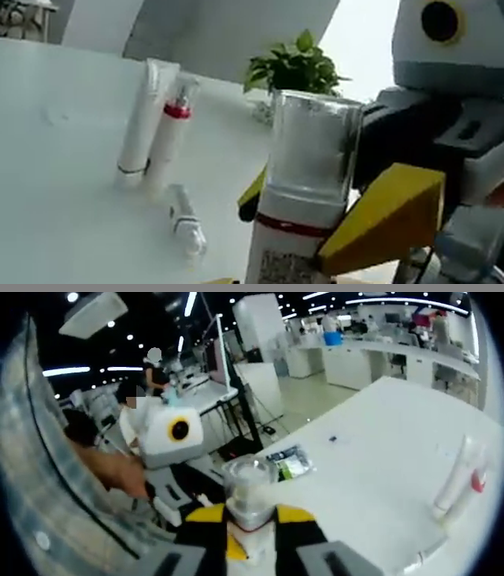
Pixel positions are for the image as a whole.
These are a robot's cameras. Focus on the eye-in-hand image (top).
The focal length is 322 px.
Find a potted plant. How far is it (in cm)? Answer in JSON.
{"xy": [296, 67], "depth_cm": 114.8}
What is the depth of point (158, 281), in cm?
28.6
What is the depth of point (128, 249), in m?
0.304
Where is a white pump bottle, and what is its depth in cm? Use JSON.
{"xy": [287, 274], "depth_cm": 9.2}
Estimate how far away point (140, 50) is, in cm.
335.9
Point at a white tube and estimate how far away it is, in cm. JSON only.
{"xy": [143, 123], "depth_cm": 37.5}
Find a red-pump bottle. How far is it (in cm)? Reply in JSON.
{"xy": [172, 137], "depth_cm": 42.5}
